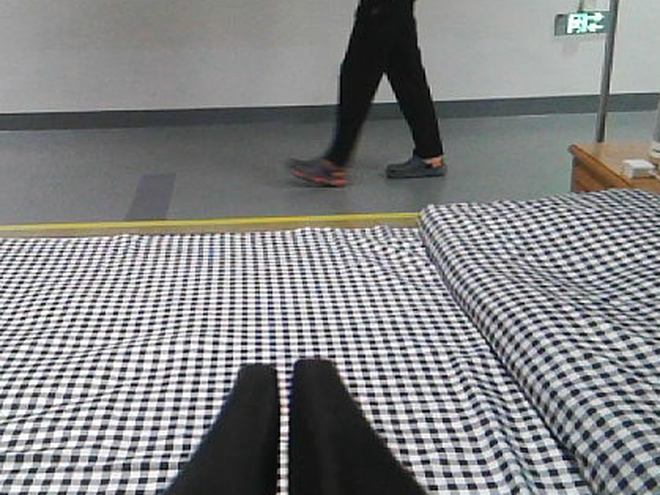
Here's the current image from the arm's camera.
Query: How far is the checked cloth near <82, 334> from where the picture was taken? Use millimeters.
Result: 1149 mm.
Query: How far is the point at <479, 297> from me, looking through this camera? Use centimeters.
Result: That's 117.1 cm.
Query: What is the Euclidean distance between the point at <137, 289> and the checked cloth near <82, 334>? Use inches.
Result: About 6.7 in.
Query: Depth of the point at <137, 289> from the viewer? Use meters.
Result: It's about 1.303 m away.
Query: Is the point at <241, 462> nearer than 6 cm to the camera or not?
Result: no
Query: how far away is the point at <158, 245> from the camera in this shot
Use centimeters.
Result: The camera is 149.4 cm from the point at <158, 245>.
